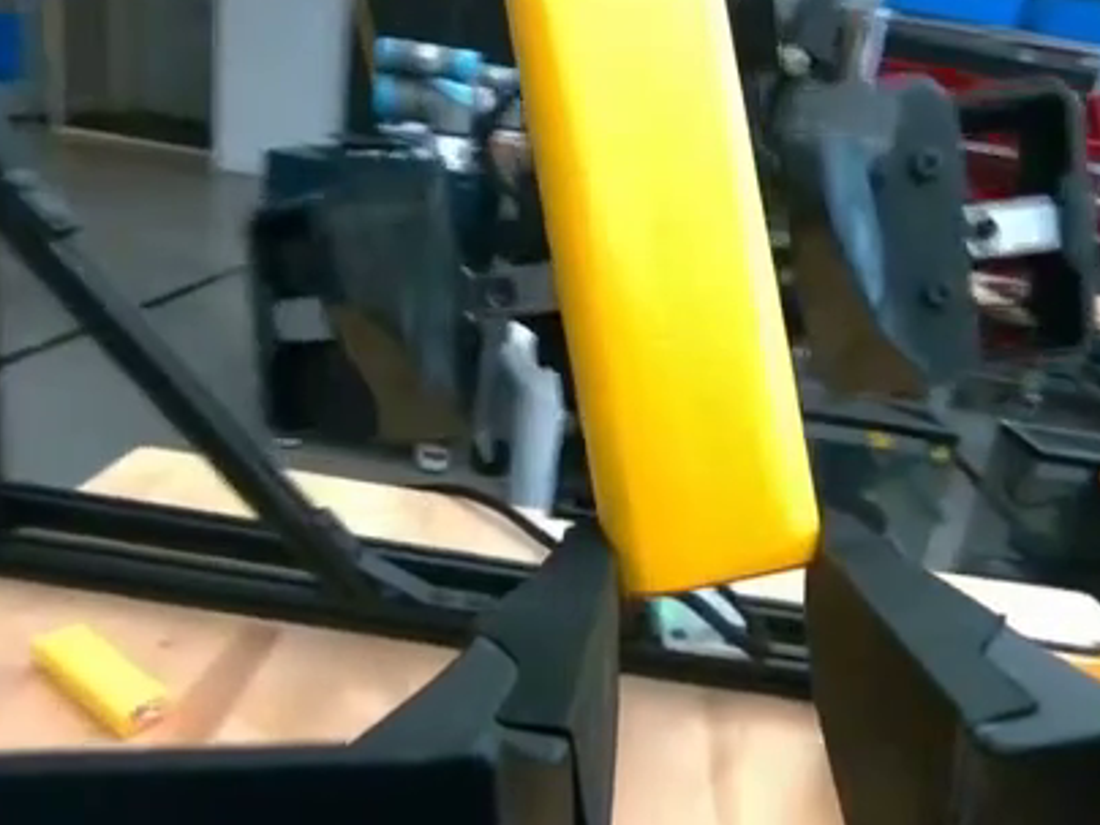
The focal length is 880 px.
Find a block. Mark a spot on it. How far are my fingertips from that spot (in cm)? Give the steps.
Where the fingertips would meet: at (701, 560), depth: about 10.9 cm
Block: at (649, 240), depth: about 10.0 cm
Forward = object depth - fingertip depth = 10.0 - 10.9 = -0.9 cm
Right of the fingertips: about -0.7 cm
Down from the fingertips: about -3.8 cm
Straight-line distance = sqrt(forward^2 + right^2 + down^2) = sqrt((-0.9)^2 + (-0.7)^2 + (-3.8)^2) = 4.0 cm
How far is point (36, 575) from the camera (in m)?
0.481
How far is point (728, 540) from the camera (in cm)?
10.1
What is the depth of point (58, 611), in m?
0.464
